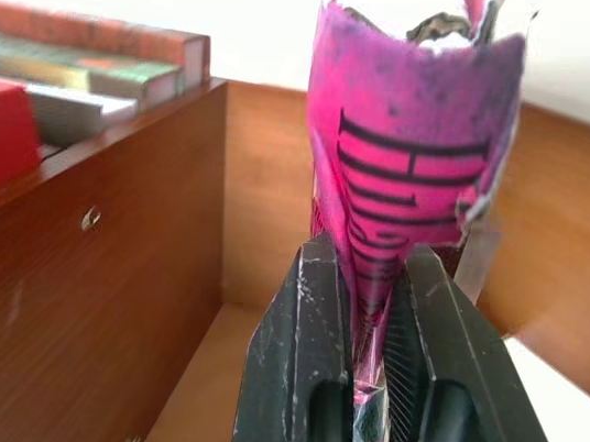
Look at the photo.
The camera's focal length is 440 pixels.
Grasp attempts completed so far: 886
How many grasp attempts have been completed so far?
So far, 886 grasp attempts have been completed.
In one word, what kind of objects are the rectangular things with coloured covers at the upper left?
Books
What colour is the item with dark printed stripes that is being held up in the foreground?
It is bright pink.
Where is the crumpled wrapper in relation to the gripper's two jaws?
Between the jaws
Guess how far the spot seen at (412, 172) is from the lens.
around 0.055 m
